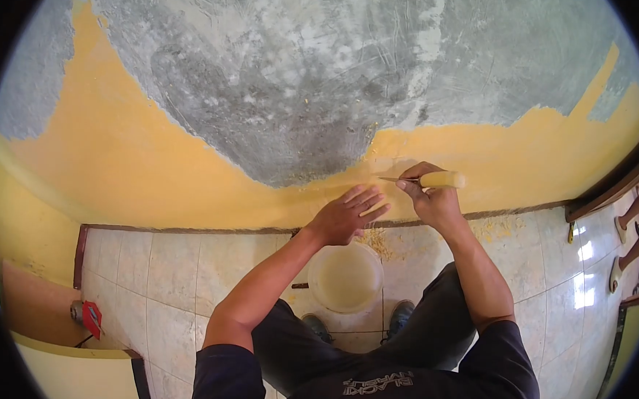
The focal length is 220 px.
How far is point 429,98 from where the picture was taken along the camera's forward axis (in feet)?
0.800

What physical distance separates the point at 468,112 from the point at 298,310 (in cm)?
77.3

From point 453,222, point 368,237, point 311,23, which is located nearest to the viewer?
point 311,23

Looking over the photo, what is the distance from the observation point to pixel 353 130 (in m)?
0.316

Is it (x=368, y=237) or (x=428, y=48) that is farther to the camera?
(x=368, y=237)

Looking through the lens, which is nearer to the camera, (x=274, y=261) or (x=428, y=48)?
(x=428, y=48)

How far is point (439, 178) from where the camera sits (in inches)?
9.43

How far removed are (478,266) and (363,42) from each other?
1.153 feet

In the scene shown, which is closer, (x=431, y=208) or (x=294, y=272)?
(x=431, y=208)

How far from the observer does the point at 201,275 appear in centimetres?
87.4

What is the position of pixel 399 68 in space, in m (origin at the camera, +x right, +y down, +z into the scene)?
(0.089, -0.148, 0.208)

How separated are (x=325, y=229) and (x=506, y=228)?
830 millimetres

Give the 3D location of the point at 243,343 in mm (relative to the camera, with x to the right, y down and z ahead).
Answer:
(-117, 218, 275)

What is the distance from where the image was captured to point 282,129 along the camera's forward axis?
1.036 feet

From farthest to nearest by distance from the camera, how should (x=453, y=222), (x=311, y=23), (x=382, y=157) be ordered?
1. (x=382, y=157)
2. (x=453, y=222)
3. (x=311, y=23)

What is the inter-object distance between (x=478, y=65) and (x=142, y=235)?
5.128 feet

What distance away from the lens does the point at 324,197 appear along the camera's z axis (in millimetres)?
547

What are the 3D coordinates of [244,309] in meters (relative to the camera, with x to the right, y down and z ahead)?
(-0.122, 0.178, 0.317)

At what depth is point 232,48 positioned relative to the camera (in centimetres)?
18.4

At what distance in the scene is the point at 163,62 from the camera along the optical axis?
17.8 centimetres

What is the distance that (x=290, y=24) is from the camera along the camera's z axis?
0.540 feet

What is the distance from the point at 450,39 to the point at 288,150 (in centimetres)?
29.4

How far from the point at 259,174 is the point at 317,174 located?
0.386 ft
